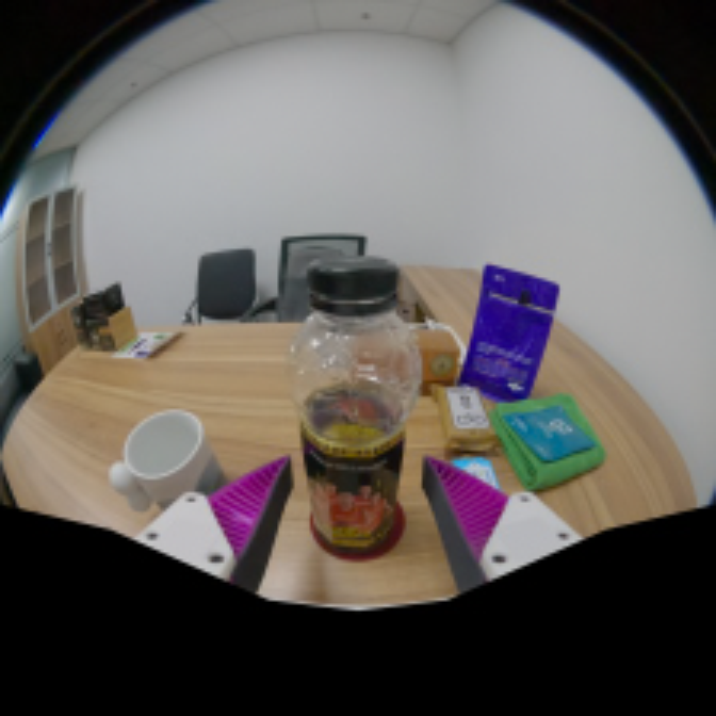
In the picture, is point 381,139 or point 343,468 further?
point 381,139

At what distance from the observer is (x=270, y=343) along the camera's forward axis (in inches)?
22.38

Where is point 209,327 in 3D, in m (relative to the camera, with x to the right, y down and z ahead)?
(-0.391, -0.075, 0.650)

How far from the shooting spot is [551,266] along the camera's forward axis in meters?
0.791

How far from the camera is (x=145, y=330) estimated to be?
635mm

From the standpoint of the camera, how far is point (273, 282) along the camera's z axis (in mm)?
1646

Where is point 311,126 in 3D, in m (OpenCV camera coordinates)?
(-0.283, -1.356, 1.195)

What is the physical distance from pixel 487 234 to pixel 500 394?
1.182 metres

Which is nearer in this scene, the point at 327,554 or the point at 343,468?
the point at 343,468

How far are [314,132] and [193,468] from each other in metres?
1.746

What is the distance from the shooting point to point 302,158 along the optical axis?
129.2 cm

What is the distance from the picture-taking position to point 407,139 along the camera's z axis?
1252 mm

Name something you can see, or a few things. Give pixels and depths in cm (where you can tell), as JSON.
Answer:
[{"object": "shelf", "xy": [49, 257]}, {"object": "wooden table", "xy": [209, 385], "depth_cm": 42.9}, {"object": "purple bag", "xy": [509, 324], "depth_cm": 36.6}, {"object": "small packet", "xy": [468, 410], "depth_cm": 33.5}, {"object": "clear bottle", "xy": [353, 417]}, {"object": "green box", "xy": [551, 439], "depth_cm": 27.5}]

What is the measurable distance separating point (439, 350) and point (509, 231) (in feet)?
3.359

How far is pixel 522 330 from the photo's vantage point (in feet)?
1.176

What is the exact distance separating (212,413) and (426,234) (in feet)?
5.109

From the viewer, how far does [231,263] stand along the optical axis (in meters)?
1.394

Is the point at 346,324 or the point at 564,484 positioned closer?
the point at 346,324
